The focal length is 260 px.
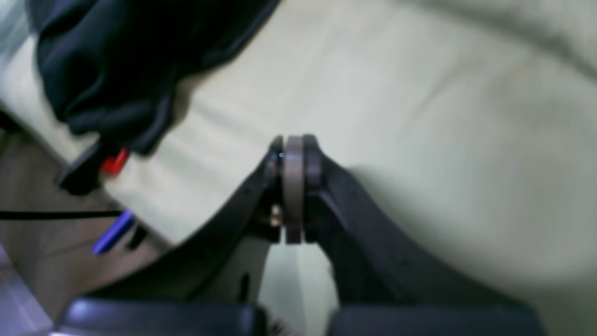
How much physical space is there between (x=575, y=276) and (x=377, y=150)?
105 millimetres

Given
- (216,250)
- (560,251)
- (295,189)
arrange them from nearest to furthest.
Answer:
(216,250) < (295,189) < (560,251)

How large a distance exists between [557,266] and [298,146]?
0.432 ft

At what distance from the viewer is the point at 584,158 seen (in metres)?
0.120

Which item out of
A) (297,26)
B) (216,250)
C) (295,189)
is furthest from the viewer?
(297,26)

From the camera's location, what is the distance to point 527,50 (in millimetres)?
134

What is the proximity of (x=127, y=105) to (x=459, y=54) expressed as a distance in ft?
0.701

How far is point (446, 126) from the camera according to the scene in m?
0.137

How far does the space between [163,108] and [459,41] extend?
0.621 ft

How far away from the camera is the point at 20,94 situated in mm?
212

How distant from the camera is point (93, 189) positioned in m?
0.187

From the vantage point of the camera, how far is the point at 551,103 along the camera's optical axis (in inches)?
5.00

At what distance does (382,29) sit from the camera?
6.08 inches

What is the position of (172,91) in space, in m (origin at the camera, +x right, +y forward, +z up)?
(-0.088, 0.178, 0.054)

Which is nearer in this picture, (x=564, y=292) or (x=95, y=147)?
(x=564, y=292)

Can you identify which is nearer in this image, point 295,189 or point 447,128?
point 295,189

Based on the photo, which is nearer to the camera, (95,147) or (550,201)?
(550,201)

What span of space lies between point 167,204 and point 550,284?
0.693 feet

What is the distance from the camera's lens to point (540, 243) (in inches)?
4.65

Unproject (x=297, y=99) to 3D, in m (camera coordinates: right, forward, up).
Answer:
(-0.001, 0.159, 0.043)

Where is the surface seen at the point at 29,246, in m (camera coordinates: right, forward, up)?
(-1.206, 1.122, -0.348)

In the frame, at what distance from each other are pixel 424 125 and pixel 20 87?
318mm

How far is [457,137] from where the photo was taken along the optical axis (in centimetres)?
13.5
